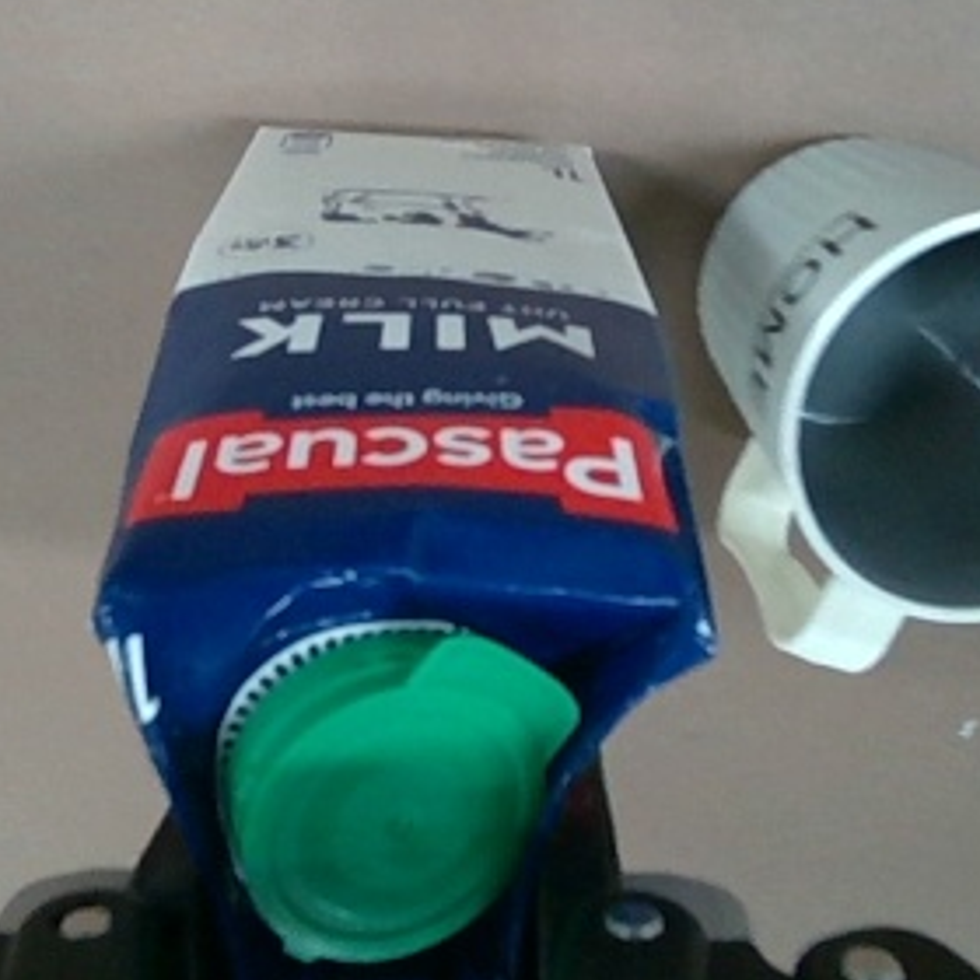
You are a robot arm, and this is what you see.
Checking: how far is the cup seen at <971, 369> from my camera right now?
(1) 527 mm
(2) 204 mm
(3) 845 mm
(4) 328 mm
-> 4
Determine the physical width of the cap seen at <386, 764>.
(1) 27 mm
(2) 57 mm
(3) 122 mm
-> 1
